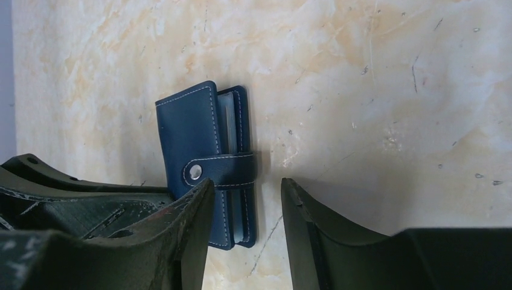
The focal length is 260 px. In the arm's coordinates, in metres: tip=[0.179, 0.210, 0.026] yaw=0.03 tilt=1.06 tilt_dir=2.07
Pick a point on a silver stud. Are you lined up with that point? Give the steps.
Silver stud: pixel (196, 169)
Where the gripper would land if lowered vertically: (266, 180)
Error right in the image: about -0.038 m
Error up in the image: about 0.006 m
Image right, in the arm's axes = (cos(yaw), sin(yaw)) = (cos(0.03), sin(0.03)) = (1.000, 0.030)
Image up, in the arm's axes = (-sin(yaw), cos(yaw)) = (-0.030, 1.000)
Move = error right * image right + error up * image up = -0.038 * (1.000, 0.030) + 0.006 * (-0.030, 1.000) = (-0.038, 0.005) m
New position = tip + move = (0.179, 0.210) + (-0.038, 0.005) = (0.141, 0.215) m
Length of the move = sqrt((-0.038)^2 + 0.005^2) = 0.038 m
Lined up (within 0.02 m)? 0.038 >= 0.02, so no
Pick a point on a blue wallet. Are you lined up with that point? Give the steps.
Blue wallet: pixel (201, 115)
Where the gripper would land if lowered vertically: (266, 180)
Error right in the image: about -0.035 m
Error up in the image: about 0.040 m
Image right, in the arm's axes = (cos(yaw), sin(yaw)) = (cos(0.03), sin(0.03)) = (1.000, 0.030)
Image up, in the arm's axes = (-sin(yaw), cos(yaw)) = (-0.030, 1.000)
Move = error right * image right + error up * image up = -0.035 * (1.000, 0.030) + 0.040 * (-0.030, 1.000) = (-0.036, 0.039) m
New position = tip + move = (0.179, 0.210) + (-0.036, 0.039) = (0.143, 0.249) m
Length of the move = sqrt((-0.036)^2 + 0.039^2) = 0.053 m
Lined up (within 0.02 m)? 0.053 >= 0.02, so no
